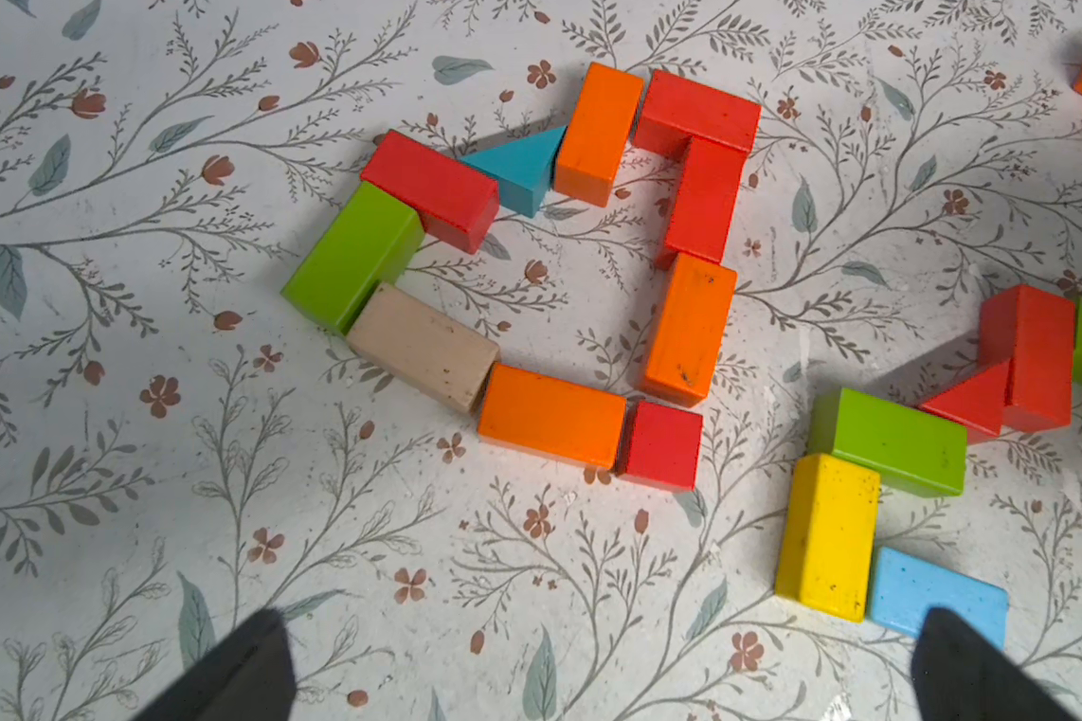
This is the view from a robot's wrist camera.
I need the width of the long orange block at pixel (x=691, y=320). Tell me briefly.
For the long orange block at pixel (x=691, y=320), the width is 31 millimetres.
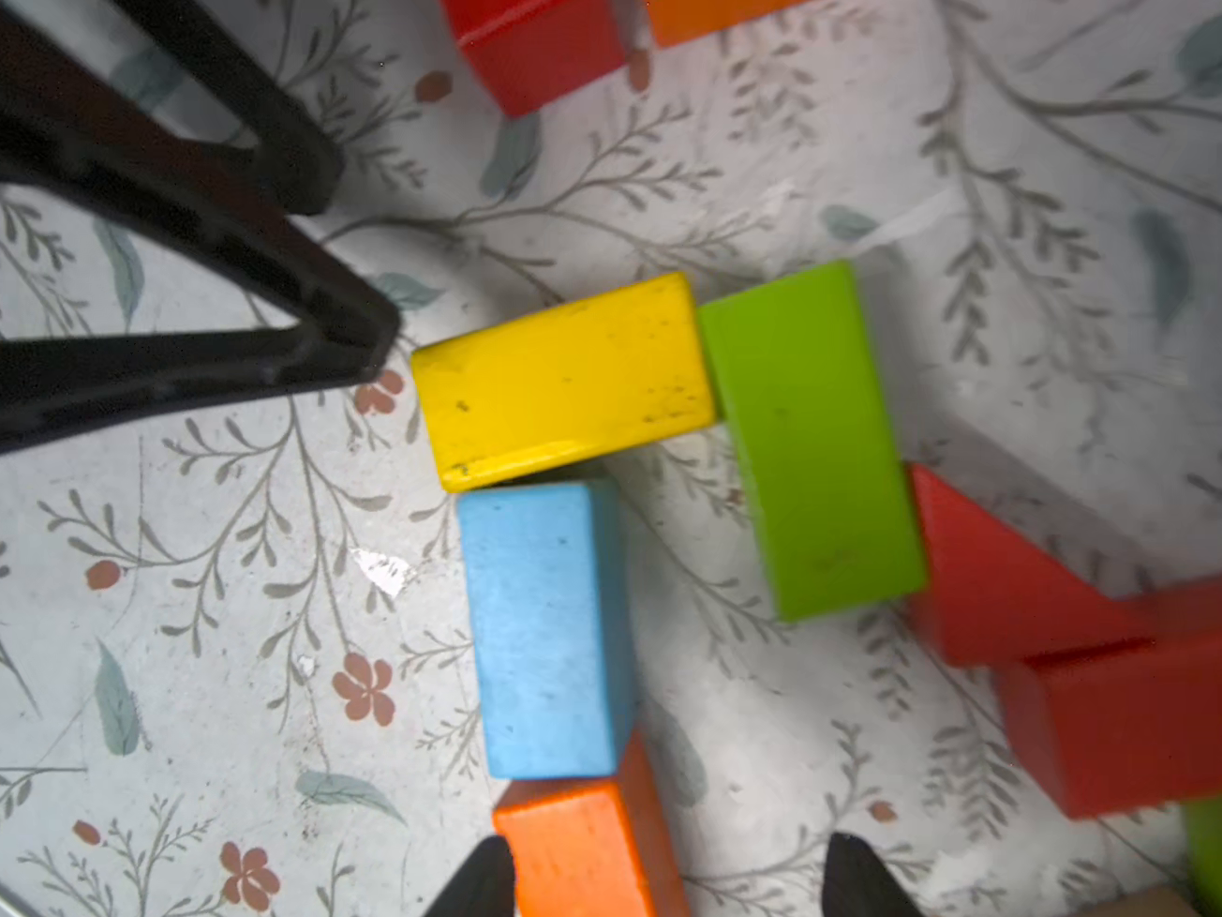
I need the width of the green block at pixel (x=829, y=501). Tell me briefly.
For the green block at pixel (x=829, y=501), the width is 29 millimetres.
